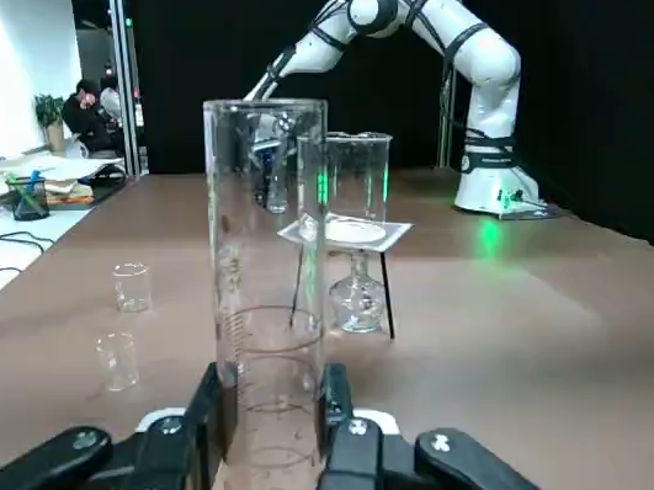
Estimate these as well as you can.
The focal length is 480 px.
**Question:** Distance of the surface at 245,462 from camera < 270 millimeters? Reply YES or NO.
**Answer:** YES

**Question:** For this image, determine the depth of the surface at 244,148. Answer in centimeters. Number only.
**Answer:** 11.5

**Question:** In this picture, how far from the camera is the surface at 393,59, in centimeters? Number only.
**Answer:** 168.4

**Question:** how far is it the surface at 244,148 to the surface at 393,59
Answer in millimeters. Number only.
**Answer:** 1711

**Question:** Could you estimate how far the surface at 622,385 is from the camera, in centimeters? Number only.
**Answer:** 51.9

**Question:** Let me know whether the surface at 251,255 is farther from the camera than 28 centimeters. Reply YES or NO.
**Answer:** NO

